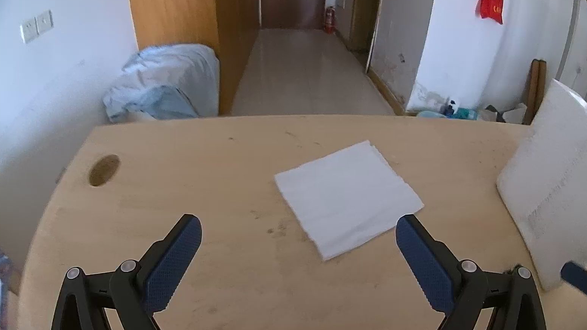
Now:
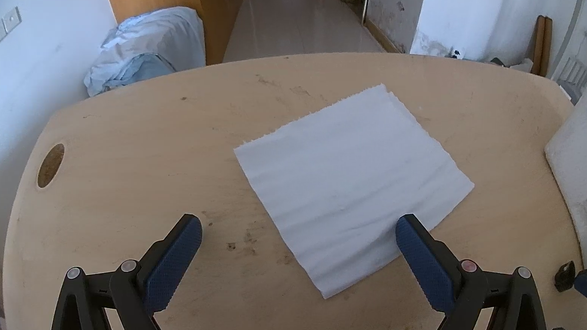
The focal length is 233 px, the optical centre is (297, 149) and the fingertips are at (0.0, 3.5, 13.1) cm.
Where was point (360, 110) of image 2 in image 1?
[352, 159]
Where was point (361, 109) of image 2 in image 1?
[353, 158]
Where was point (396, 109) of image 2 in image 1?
[375, 157]
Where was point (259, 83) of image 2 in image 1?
[285, 134]
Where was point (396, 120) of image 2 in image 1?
[375, 165]
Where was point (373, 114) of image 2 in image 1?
[360, 161]
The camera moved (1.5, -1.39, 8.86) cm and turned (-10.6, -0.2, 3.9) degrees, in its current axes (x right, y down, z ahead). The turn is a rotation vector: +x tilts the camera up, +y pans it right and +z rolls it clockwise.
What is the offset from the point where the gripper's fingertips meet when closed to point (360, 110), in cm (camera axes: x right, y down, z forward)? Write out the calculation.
Same point in image 1: (352, 159)
Lens distortion: small
Corrected for the turn = (352, 159) rotated by (10.6, 0.2, -3.9) degrees = (353, 112)
Disparity in x = 353 - 360 = -7 px, too small to triangulate
Depth by eye ~ 14.8 cm
Right of the camera ~ 4.1 cm
Down from the camera ~ -2.6 cm
From the fingertips = (right, down, depth) - fingertips = (4.1, -2.6, 14.8) - (0.0, 3.5, 13.1) = (4.1, -6.1, 1.7) cm
Between the fingers? no
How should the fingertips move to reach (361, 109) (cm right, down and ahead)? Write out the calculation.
Same point in image 1: (353, 158)
Lens distortion: small
Corrected for the turn = (353, 158) rotated by (10.6, 0.2, -3.9) degrees = (354, 111)
Disparity in x = 354 - 361 = -7 px, too small to triangulate
Depth by eye ~ 14.8 cm
Right of the camera = (x - centre x) * depth / focal length = (361 - 297) * 14.8 / 233 = 4.1 cm
Down from the camera = (y - centre y) * depth / focal length = (109 - 149) * 14.8 / 233 = -2.5 cm
From the fingertips = (right, down, depth) - fingertips = (4.1, -2.5, 14.8) - (0.0, 3.5, 13.1) = (4.1, -6.0, 1.7) cm
Between the fingers? no
